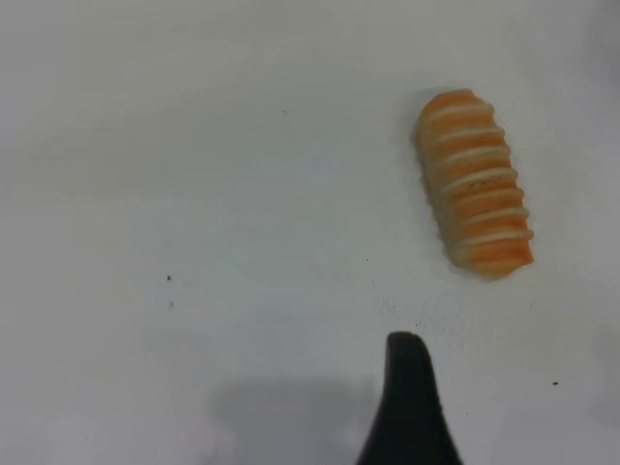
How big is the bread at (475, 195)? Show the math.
Actual size ≈ 14.6 cm
Opposite edges: (445, 93), (500, 277)
Apparent size = √((500 - 445)² + (277 - 93)²) = 192 px
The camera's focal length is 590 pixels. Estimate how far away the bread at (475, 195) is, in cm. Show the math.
Depth = focal length · actual size / apparent size = 590 · 14.6 / 192 = 44.9 cm
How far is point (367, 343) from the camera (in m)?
0.444
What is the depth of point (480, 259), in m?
0.423
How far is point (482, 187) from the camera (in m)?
0.431
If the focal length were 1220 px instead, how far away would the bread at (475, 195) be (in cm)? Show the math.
Depth = focal length · actual size / apparent size = 1220 · 14.6 / 192 = 92.8 cm
